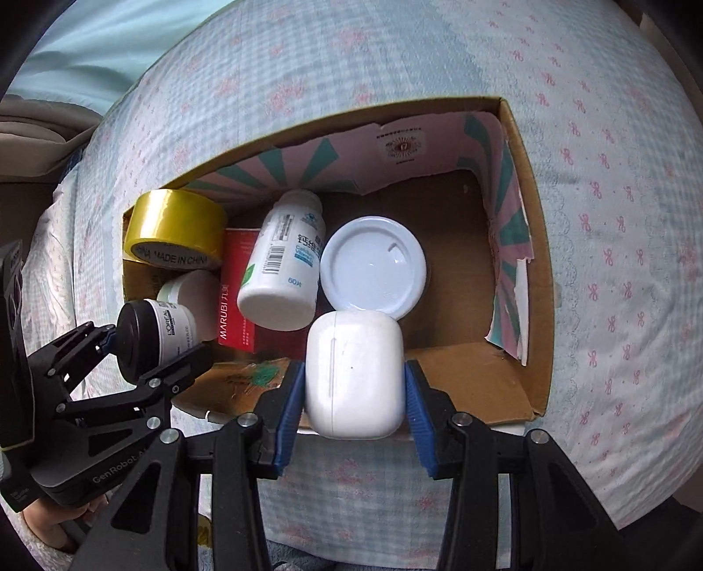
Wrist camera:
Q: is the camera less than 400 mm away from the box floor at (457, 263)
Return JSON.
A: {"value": true}
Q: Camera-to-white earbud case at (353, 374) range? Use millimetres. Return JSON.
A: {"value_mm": 108}
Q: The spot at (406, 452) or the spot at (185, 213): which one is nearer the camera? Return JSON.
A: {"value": "spot at (185, 213)"}
